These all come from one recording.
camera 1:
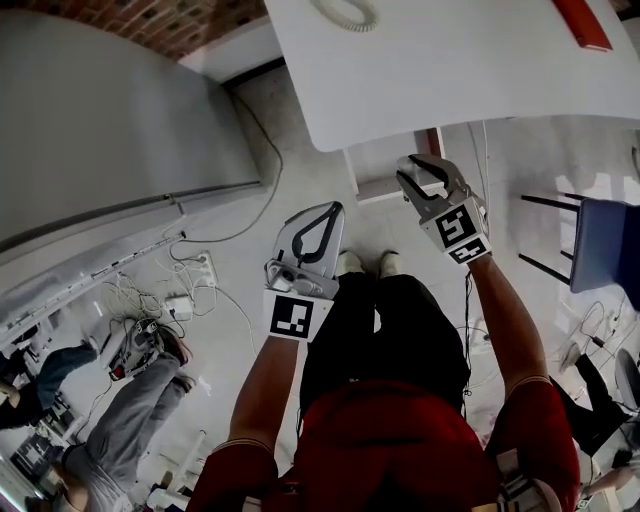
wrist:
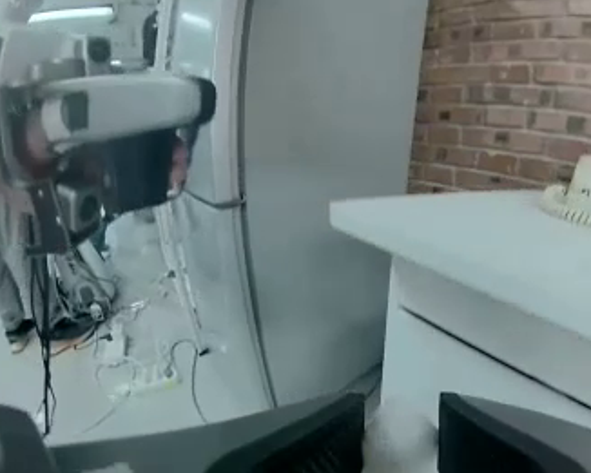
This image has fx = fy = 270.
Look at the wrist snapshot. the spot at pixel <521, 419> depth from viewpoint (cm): 5.4
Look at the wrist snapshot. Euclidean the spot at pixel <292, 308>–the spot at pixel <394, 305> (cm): 44.0
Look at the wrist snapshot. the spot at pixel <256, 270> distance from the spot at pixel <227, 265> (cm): 5.9
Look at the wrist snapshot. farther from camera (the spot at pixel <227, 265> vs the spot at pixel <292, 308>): spot at pixel <292, 308>
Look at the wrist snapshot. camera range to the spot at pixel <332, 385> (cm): 76.9
